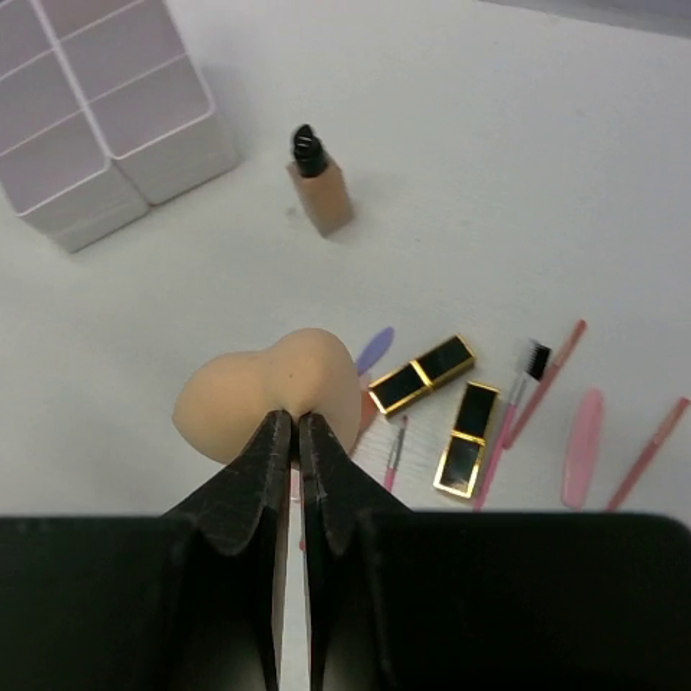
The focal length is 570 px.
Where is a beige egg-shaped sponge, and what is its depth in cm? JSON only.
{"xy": [258, 389], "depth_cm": 15.1}
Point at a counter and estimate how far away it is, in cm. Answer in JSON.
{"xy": [645, 174], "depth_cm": 41.8}
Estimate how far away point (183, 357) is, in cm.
46.1
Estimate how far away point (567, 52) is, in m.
0.468
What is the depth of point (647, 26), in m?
0.465
